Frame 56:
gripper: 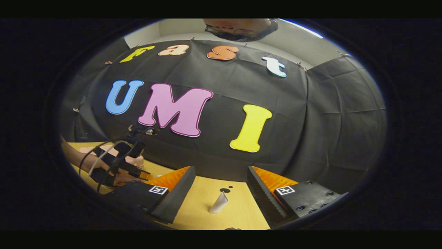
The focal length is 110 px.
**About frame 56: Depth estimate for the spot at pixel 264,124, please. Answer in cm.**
53.8 centimeters.

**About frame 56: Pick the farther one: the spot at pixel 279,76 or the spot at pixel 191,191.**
The spot at pixel 279,76.

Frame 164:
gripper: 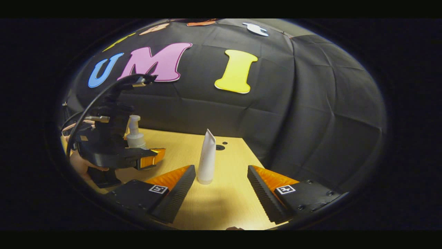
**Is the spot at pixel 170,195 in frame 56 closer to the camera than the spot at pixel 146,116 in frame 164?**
Yep.

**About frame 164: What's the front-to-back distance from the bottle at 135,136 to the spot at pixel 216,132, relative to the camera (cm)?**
37.1 centimeters.

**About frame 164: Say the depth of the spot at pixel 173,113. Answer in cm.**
45.6 centimeters.

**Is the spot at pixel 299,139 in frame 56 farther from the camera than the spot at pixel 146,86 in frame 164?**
Yep.

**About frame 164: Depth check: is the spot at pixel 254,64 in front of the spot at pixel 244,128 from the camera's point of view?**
Yep.

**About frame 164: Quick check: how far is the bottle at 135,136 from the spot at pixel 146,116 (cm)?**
35.2 centimeters.

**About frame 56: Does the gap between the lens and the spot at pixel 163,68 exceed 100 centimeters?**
Nope.

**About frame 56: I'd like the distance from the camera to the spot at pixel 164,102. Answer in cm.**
47.5 centimeters.

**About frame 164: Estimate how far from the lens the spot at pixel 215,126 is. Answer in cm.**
52.8 centimeters.

